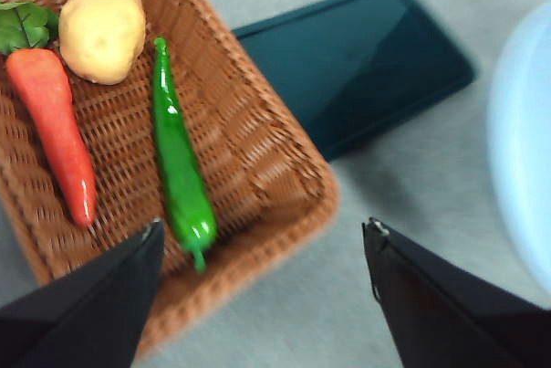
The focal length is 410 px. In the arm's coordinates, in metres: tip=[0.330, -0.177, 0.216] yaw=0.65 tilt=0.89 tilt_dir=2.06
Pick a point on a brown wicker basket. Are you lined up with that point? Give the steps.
Brown wicker basket: at (268, 159)
Where the gripper would land, going straight down: (222, 304)
Offset right in the picture ≈ 0.033 m
Offset up in the picture ≈ 0.113 m
Picture right, in the arm's axes = (cos(yaw), sin(yaw)) = (cos(0.65), sin(0.65)) = (0.796, 0.605)
Picture up, in the arm's axes = (-sin(yaw), cos(yaw)) = (-0.605, 0.796)
Move = offset right × picture right + offset up × picture up = 0.033 × (0.796, 0.605) + 0.113 × (-0.605, 0.796) = (-0.042, 0.110) m
Goal = tip + move = (0.330, -0.177) + (-0.042, 0.110) = (0.288, -0.067) m
Distance to move = √((-0.042)² + 0.110²) = 0.118 m
Lined up (within 0.02 m)? 0.118 ≥ 0.02, so no
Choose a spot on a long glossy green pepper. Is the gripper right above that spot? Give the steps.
Long glossy green pepper: at (179, 161)
Where the gripper would land, going straight down: (222, 304)
Offset right in the picture ≈ -0.036 m
Offset up in the picture ≈ 0.101 m
Picture right, in the arm's axes = (cos(yaw), sin(yaw)) = (cos(0.65), sin(0.65)) = (0.796, 0.605)
Picture up, in the arm's axes = (-sin(yaw), cos(yaw)) = (-0.605, 0.796)
Move = offset right × picture right + offset up × picture up = -0.036 × (0.796, 0.605) + 0.101 × (-0.605, 0.796) = (-0.090, 0.059) m
Goal = tip + move = (0.330, -0.177) + (-0.090, 0.059) = (0.240, -0.118) m
Distance to move = √((-0.090)² + 0.059²) = 0.108 m
Lined up (within 0.02 m)? 0.108 ≥ 0.02, so no
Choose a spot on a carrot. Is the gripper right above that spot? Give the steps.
Carrot: at (54, 131)
Where the gripper would land, going straight down: (222, 304)
Offset right in the picture ≈ -0.124 m
Offset up in the picture ≈ 0.113 m
Picture right, in the arm's axes = (cos(yaw), sin(yaw)) = (cos(0.65), sin(0.65)) = (0.796, 0.605)
Picture up, in the arm's axes = (-sin(yaw), cos(yaw)) = (-0.605, 0.796)
Move = offset right × picture right + offset up × picture up = -0.124 × (0.796, 0.605) + 0.113 × (-0.605, 0.796) = (-0.167, 0.015) m
Goal = tip + move = (0.330, -0.177) + (-0.167, 0.015) = (0.163, -0.162) m
Distance to move = √((-0.167)² + 0.015²) = 0.168 m
Lined up (within 0.02 m)? 0.168 ≥ 0.02, so no
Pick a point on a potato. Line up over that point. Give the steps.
Potato: at (102, 29)
Where the gripper would land, going straight down: (222, 304)
Offset right in the picture ≈ -0.101 m
Offset up in the picture ≈ 0.189 m
Picture right, in the arm's axes = (cos(yaw), sin(yaw)) = (cos(0.65), sin(0.65)) = (0.796, 0.605)
Picture up, in the arm's axes = (-sin(yaw), cos(yaw)) = (-0.605, 0.796)
Move = offset right × picture right + offset up × picture up = -0.101 × (0.796, 0.605) + 0.189 × (-0.605, 0.796) = (-0.195, 0.089) m
Goal = tip + move = (0.330, -0.177) + (-0.195, 0.089) = (0.135, -0.088) m
Distance to move = √((-0.195)² + 0.089²) = 0.214 m
Lined up already (within 0.02 m)? 0.214 ≥ 0.02, so no
